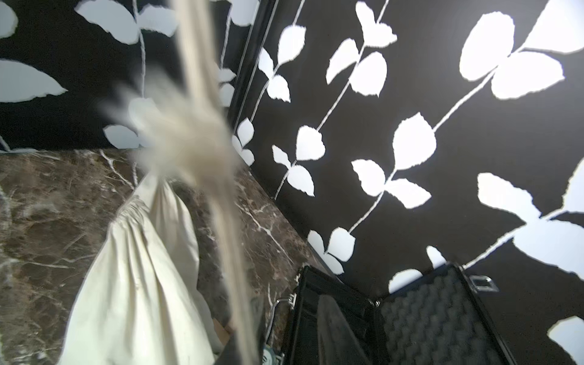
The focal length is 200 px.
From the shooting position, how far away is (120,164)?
47.6 centimetres

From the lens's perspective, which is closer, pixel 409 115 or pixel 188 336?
pixel 188 336

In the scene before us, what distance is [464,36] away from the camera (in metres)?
0.340

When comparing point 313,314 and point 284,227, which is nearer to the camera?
point 313,314

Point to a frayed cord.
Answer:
[202,79]

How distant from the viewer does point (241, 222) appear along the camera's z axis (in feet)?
1.746

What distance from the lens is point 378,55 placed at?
0.424 meters

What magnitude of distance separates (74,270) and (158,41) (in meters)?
0.457

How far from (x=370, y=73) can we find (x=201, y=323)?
0.509m

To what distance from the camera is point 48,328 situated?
26.6 centimetres

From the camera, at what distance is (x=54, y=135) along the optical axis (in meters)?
0.452

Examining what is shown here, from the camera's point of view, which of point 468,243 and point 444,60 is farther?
point 468,243

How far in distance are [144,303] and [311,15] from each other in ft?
2.017

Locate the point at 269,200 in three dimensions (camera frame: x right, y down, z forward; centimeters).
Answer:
(-6.0, 3.8, 64.1)

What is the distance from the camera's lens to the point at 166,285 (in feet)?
0.773

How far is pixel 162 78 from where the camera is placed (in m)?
0.522

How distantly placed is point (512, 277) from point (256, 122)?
69.0cm

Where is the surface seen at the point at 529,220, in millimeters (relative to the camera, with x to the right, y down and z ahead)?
(391, 50, 331)
